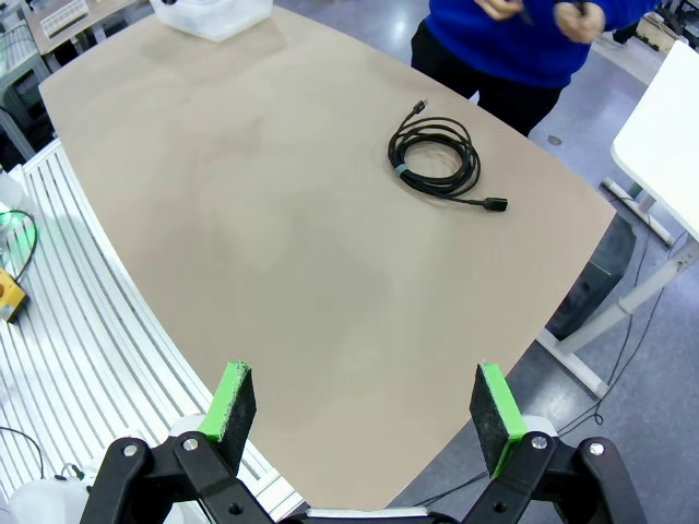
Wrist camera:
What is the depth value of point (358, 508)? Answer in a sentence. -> The range from the camera to point (358, 508) is 350 millimeters.
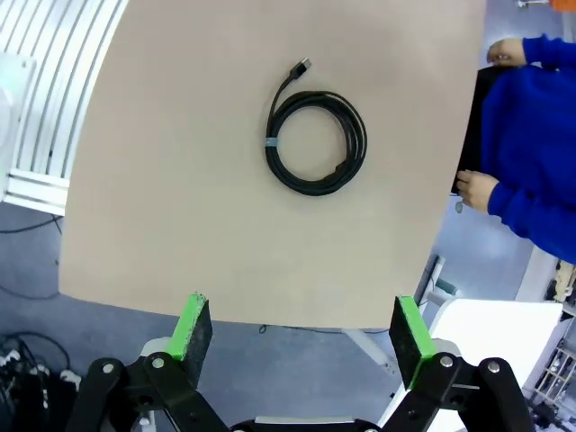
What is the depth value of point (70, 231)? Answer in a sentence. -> The range from the camera to point (70, 231) is 334 millimeters.
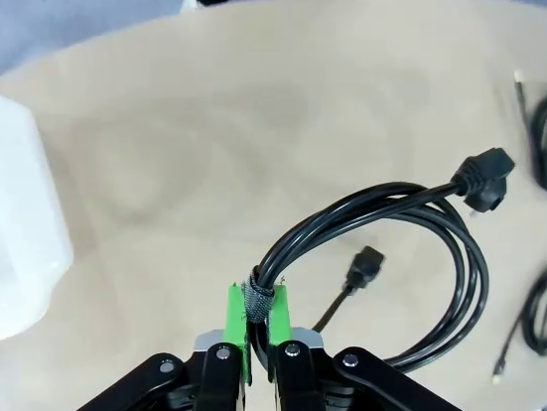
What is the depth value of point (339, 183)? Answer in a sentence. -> The range from the camera to point (339, 183) is 320 millimeters.
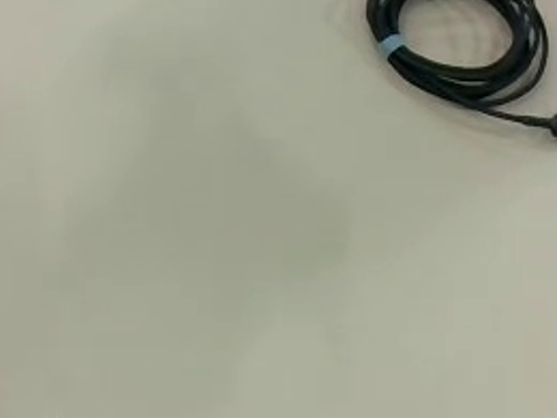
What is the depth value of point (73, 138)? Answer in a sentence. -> The range from the camera to point (73, 138) is 499 millimeters.
